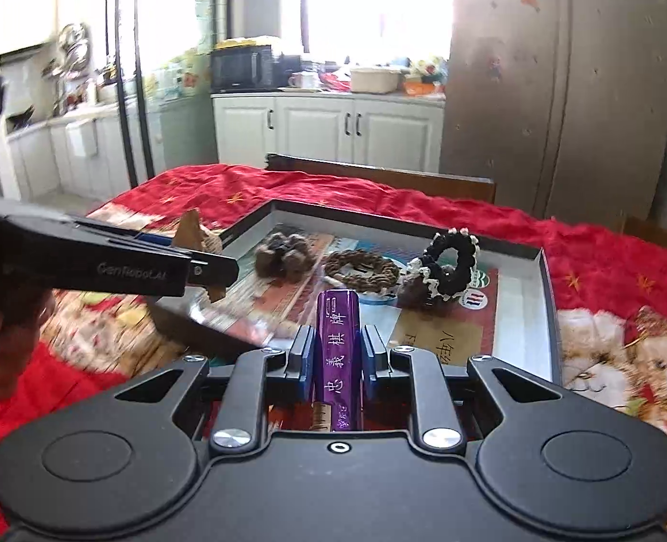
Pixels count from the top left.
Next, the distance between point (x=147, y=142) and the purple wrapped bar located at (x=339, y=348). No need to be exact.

195 centimeters

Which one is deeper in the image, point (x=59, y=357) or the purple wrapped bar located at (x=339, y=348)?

point (x=59, y=357)

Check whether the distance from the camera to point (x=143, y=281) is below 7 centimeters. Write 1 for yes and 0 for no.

0

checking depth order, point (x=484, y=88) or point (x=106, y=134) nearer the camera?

point (x=484, y=88)

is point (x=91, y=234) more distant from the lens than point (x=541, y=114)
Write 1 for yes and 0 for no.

0

